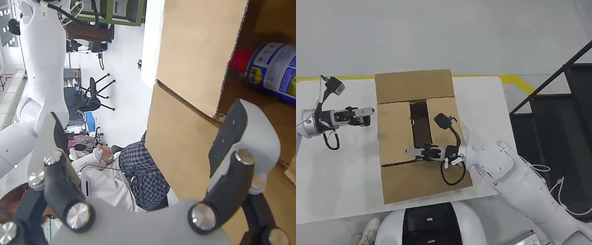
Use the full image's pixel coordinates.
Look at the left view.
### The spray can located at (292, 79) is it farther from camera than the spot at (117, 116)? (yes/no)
No

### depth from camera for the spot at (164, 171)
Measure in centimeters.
Somewhere near 25.3 centimeters.

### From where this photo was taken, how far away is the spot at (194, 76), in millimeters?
I'd estimate 165 millimeters.

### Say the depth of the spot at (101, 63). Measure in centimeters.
337.1 centimeters, roughly.

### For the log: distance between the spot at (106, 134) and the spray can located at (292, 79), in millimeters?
The distance is about 3865 millimeters.

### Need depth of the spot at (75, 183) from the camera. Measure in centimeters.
Estimated at 7.8 centimeters.

